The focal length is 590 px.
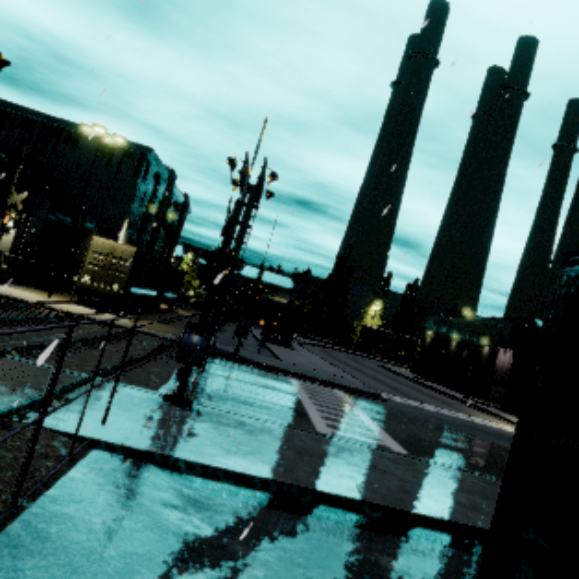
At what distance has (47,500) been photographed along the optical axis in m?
7.41

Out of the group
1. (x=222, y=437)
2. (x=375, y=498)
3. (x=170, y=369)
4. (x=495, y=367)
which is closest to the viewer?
(x=375, y=498)

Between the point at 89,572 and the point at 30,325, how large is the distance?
18191mm

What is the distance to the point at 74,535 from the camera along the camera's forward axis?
6650 mm

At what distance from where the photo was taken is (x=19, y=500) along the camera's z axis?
6.97m

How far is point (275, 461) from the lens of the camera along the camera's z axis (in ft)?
37.1

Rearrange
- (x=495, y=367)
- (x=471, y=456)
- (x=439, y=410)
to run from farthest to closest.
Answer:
(x=495, y=367) > (x=439, y=410) > (x=471, y=456)

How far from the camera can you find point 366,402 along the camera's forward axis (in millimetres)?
28072

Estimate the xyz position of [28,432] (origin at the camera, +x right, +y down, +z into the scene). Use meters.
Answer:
(-3.79, 2.15, 9.43)

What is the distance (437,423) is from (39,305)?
19873mm

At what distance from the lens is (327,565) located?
8.21 meters

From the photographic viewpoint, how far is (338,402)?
25.2 m

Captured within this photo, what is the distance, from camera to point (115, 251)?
121 feet

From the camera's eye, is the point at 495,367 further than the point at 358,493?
Yes

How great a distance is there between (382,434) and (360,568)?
1171 cm

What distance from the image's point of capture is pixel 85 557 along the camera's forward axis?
6.22 meters

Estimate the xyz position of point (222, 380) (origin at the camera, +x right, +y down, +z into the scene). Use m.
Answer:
(-2.32, 3.44, 22.49)

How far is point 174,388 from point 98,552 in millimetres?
11829

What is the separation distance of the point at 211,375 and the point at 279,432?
30.8 feet

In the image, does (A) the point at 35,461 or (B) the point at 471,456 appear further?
(B) the point at 471,456

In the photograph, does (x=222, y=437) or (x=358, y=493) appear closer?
(x=358, y=493)

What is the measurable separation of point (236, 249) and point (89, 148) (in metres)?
39.5

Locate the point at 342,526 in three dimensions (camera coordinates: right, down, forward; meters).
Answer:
(0.95, 4.05, 9.99)
